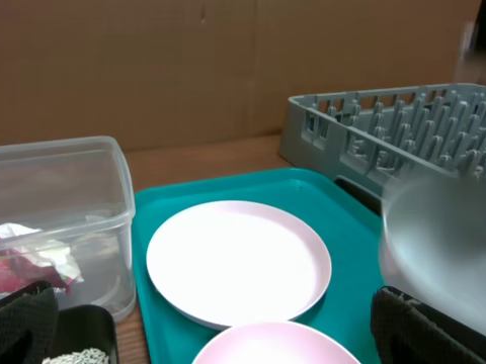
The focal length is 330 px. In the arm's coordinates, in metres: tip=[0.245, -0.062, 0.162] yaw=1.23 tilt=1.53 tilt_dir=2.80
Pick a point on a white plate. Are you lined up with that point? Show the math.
White plate: at (240, 261)
Where the gripper would land, going straight down: below the picture
Offset right in the picture ≈ 0.032 m
Offset up in the picture ≈ 0.203 m
Picture right, in the arm's axes = (cos(yaw), sin(yaw)) = (cos(1.23), sin(1.23)) = (0.334, 0.942)
Picture up, in the arm's axes = (-sin(yaw), cos(yaw)) = (-0.942, 0.334)
Move = offset right * picture right + offset up * picture up = 0.032 * (0.334, 0.942) + 0.203 * (-0.942, 0.334) = (-0.181, 0.098) m
Goal = tip + move = (0.245, -0.062) + (-0.181, 0.098) = (0.064, 0.036) m
Length of the move = sqrt((-0.181)^2 + 0.098^2) = 0.206 m
Lined up (within 0.02 m)? 0.206 >= 0.02, so no
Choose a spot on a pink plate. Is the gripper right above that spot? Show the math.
Pink plate: at (267, 343)
Where the gripper would land, going straight down: below the picture
Offset right in the picture ≈ 0.042 m
Offset up in the picture ≈ 0.084 m
Picture right, in the arm's axes = (cos(yaw), sin(yaw)) = (cos(1.23), sin(1.23)) = (0.334, 0.942)
Picture up, in the arm's axes = (-sin(yaw), cos(yaw)) = (-0.942, 0.334)
Move = offset right * picture right + offset up * picture up = 0.042 * (0.334, 0.942) + 0.084 * (-0.942, 0.334) = (-0.065, 0.068) m
Goal = tip + move = (0.245, -0.062) + (-0.065, 0.068) = (0.180, 0.006) m
Length of the move = sqrt((-0.065)^2 + 0.068^2) = 0.094 m
Lined up (within 0.02 m)? 0.094 >= 0.02, so no
